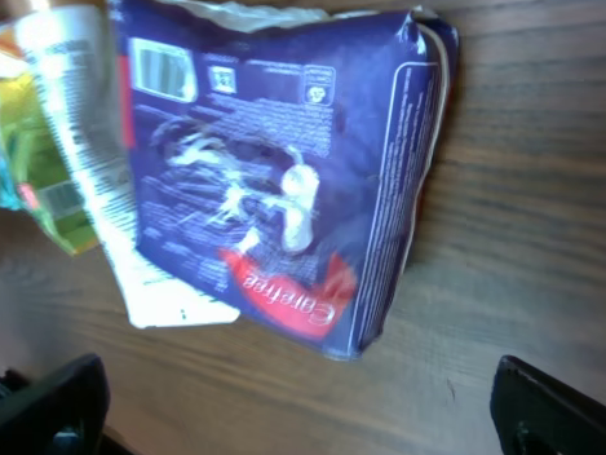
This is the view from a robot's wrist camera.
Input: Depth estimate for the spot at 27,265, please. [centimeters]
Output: 41.7 centimeters.
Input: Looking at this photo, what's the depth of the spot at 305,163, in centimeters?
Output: 13.9 centimeters.
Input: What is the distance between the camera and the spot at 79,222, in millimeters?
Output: 254 millimeters.
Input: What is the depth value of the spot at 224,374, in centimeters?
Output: 30.8 centimeters.
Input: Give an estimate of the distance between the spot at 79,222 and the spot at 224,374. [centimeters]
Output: 14.6 centimeters.
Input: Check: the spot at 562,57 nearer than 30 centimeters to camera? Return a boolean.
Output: True
